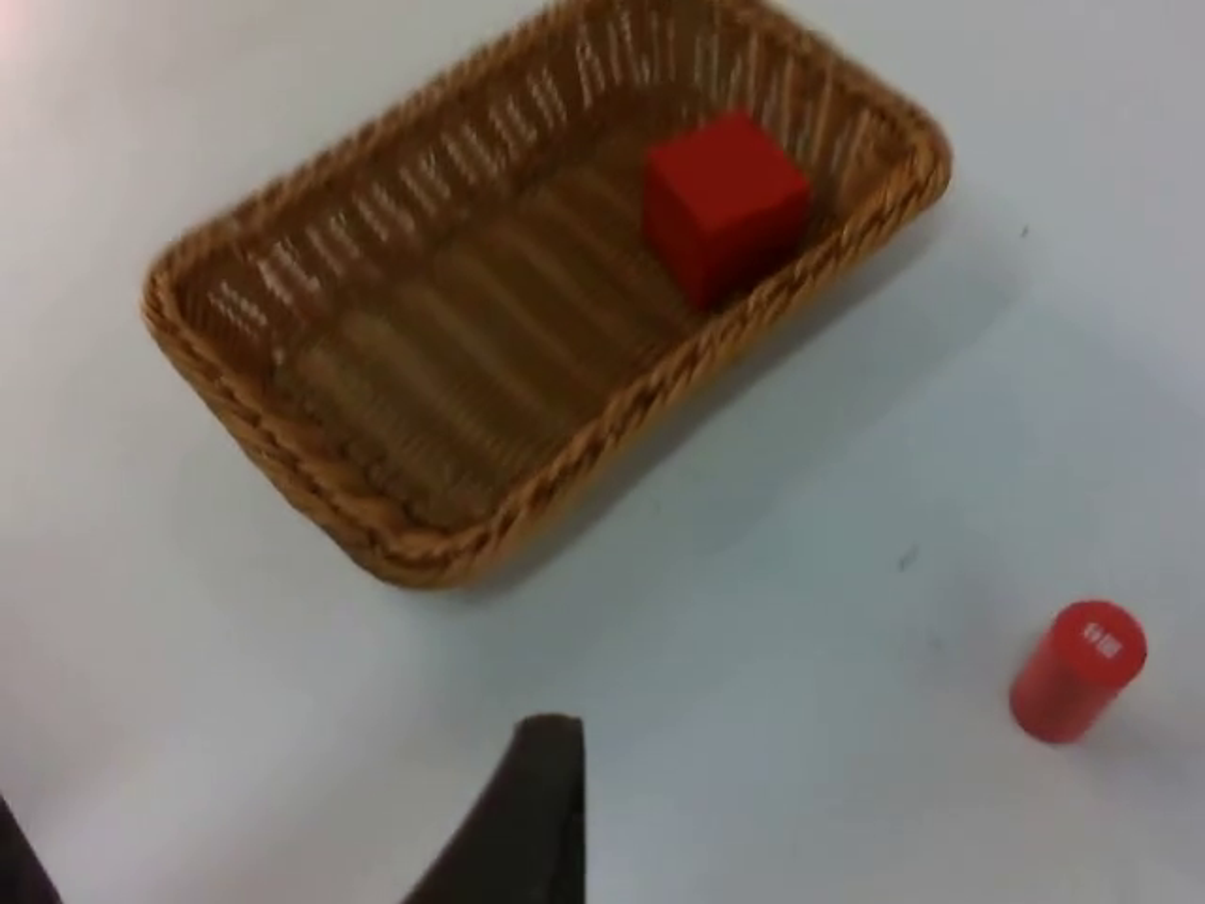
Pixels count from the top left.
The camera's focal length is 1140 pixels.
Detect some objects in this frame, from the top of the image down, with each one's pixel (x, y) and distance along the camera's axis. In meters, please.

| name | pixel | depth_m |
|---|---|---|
| red cube | [723, 204] | 0.451 |
| brown wicker basket | [428, 334] | 0.497 |
| red cylinder | [1091, 650] | 0.359 |

